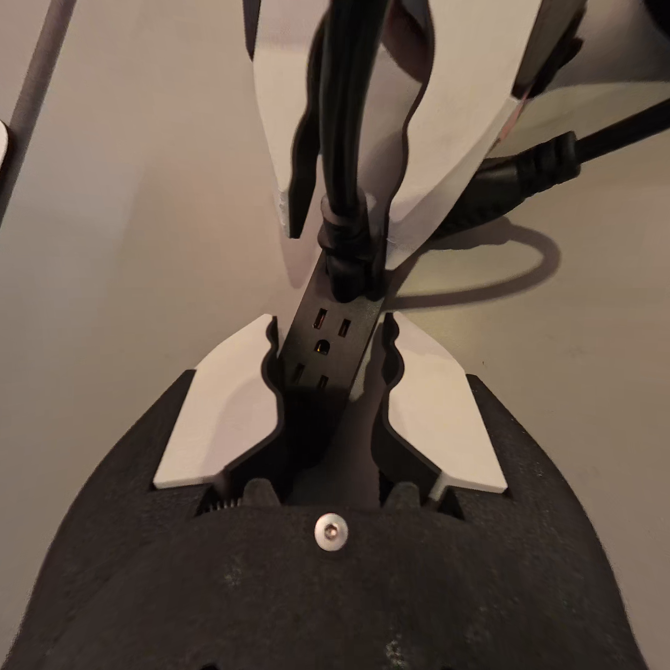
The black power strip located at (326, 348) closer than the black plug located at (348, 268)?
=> No
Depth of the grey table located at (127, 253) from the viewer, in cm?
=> 18.3 cm
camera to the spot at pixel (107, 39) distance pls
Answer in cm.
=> 20.7 cm
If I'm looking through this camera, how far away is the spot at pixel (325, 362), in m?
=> 0.136 m
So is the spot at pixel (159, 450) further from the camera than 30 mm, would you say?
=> Yes
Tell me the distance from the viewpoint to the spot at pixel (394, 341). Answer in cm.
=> 10.6 cm
